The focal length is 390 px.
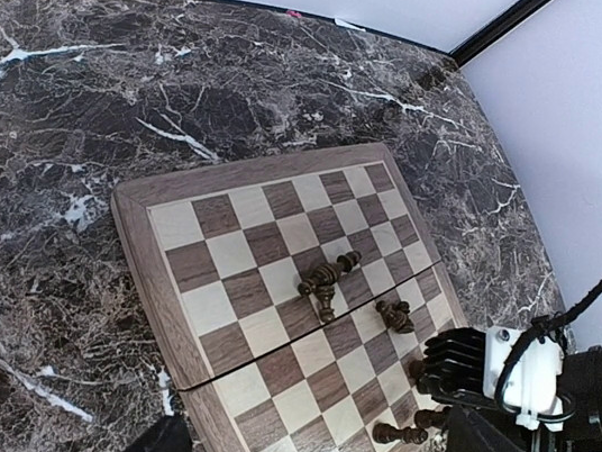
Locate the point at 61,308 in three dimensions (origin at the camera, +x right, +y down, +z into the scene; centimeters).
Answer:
(-15.7, 5.3, 21.6)

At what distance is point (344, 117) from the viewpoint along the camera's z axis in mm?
433

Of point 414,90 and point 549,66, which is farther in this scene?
point 549,66

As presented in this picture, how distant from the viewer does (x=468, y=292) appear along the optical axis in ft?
1.45

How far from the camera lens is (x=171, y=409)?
0.23m

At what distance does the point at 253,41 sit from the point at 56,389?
1.266 ft

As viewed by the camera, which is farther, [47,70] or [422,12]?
[422,12]

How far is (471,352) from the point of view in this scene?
0.553ft

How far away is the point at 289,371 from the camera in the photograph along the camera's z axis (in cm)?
25.8

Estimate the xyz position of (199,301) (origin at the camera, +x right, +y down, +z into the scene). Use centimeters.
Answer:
(-6.7, 4.9, 24.4)

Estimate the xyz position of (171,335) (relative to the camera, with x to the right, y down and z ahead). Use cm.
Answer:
(-8.1, 6.8, 22.5)

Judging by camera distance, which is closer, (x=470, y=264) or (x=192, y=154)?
(x=192, y=154)

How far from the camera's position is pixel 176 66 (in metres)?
0.33

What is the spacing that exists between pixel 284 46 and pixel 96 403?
1.338ft

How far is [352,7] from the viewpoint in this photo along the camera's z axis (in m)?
0.53

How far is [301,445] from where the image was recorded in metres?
0.24

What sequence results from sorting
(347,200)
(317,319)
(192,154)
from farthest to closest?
1. (347,200)
2. (192,154)
3. (317,319)

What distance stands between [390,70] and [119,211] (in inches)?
17.72

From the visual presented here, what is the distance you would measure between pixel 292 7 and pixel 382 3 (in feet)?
0.51

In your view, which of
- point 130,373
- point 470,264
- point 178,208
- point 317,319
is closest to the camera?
point 130,373

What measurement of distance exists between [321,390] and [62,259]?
0.676 ft

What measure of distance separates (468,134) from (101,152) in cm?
55.8

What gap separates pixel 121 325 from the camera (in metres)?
0.23
